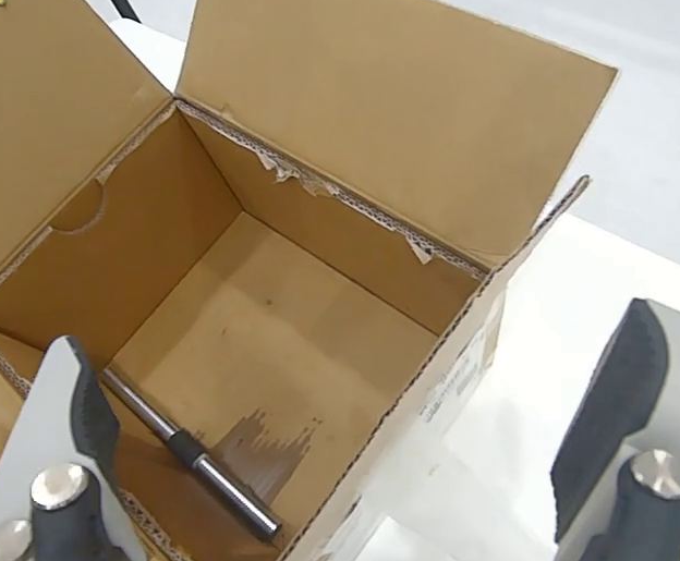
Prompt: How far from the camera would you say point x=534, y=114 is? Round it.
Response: 29 centimetres

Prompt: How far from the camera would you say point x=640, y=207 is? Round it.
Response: 115 centimetres

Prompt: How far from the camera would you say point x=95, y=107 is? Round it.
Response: 42 centimetres

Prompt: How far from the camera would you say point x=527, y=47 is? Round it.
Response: 29 centimetres

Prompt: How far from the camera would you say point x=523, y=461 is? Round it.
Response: 40 centimetres

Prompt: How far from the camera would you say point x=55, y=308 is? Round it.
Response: 44 centimetres

